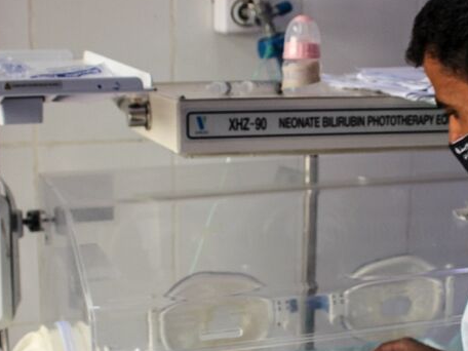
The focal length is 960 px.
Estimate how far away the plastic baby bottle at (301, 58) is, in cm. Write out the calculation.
Edge pixels: (302, 14), (301, 88)
Real size ≈ 12.3 cm
Size in the image = √((302 − 301)² + (88 − 14)²) = 74 px
Depth = focal length × real size ÷ size in the image = 960 × 12.3 ÷ 74 = 159.6 cm
